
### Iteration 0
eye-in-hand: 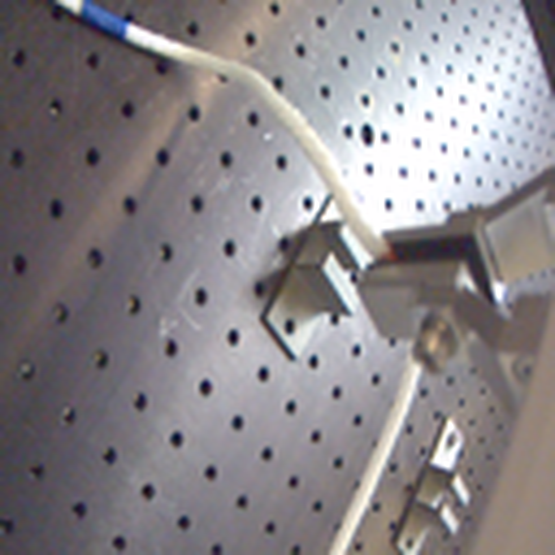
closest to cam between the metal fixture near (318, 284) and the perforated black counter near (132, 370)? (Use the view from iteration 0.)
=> The perforated black counter
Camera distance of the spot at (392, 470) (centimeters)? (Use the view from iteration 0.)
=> Approximately 31.1 cm

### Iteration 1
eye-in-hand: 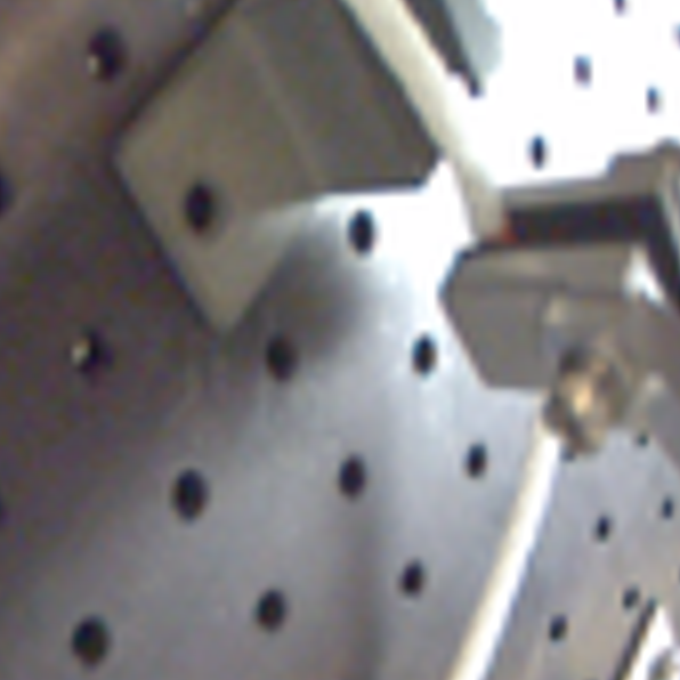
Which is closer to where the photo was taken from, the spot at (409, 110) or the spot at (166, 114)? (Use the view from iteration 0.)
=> The spot at (166, 114)
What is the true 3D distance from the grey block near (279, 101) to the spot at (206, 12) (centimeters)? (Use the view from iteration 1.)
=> Approximately 1.6 cm
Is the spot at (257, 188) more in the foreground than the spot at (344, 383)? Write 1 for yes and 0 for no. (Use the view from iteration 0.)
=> 1
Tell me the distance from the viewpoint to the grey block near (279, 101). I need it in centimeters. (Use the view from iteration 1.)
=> Approximately 13.8 cm
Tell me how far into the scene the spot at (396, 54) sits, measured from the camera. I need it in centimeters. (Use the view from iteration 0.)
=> Approximately 30.7 cm
